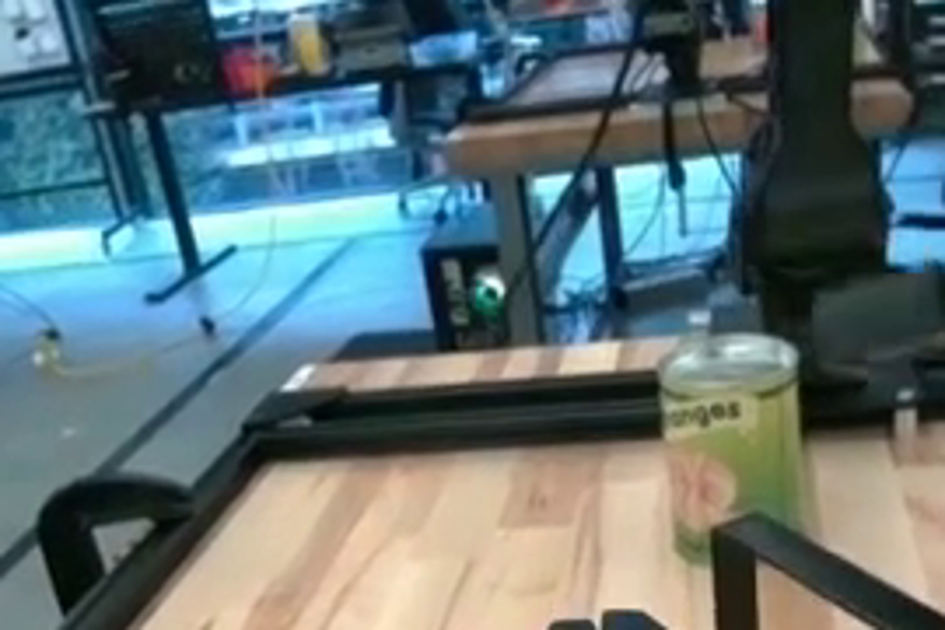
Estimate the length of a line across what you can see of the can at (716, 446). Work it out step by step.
Physical size ≈ 6.4 cm
Opposite edges: (667, 450), (800, 441)
Apparent size = sqrt((800 - 667)^2 + (450 - 441)^2) = 133 px
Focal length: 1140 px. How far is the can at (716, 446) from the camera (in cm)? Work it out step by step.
Depth = focal length * physical size / apparent size = 1140 * 6.4 / 133 = 54.9 cm
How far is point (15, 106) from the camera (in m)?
4.984
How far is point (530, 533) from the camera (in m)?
0.634
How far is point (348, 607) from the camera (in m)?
0.590
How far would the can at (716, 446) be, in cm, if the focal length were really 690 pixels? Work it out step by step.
Depth = focal length * physical size / apparent size = 690 * 6.4 / 133 = 33.2 cm
